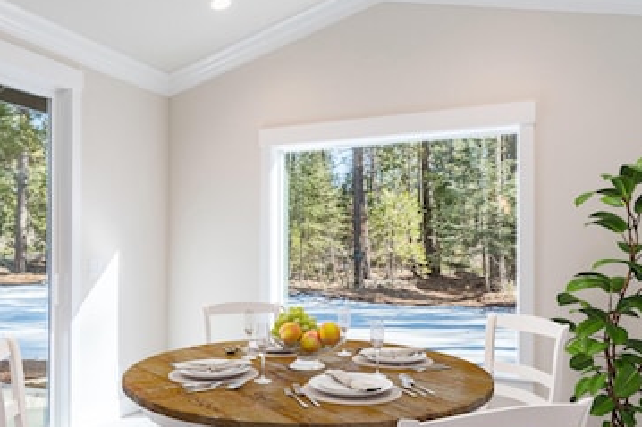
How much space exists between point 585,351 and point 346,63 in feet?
8.00

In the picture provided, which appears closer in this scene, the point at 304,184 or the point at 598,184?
the point at 598,184

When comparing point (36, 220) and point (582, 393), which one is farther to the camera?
point (36, 220)

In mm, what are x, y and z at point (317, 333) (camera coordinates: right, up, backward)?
(-17, -455, -2182)

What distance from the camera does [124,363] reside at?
13.5 ft

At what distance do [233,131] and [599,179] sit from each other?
8.27 feet

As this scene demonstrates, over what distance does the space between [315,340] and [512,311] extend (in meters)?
2.06

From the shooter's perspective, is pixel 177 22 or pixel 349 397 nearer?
pixel 349 397

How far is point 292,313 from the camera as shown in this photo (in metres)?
2.31

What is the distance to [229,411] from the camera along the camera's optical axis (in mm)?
1537

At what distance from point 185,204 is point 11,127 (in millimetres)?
1461

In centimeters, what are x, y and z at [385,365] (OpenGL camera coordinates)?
(24, -57, -218)

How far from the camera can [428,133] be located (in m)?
3.91

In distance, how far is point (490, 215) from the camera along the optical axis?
391 centimetres

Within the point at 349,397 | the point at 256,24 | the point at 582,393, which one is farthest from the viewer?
the point at 256,24

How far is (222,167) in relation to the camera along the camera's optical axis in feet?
14.8

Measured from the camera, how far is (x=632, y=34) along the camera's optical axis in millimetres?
3484

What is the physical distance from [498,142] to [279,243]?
5.55ft

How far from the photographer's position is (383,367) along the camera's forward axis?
2155 millimetres

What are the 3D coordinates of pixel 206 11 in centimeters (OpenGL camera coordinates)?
(-76, 131, -389)

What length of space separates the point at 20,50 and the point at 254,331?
2378mm

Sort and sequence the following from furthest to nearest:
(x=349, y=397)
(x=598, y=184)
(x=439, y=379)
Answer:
(x=598, y=184), (x=439, y=379), (x=349, y=397)

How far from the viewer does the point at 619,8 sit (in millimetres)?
3507
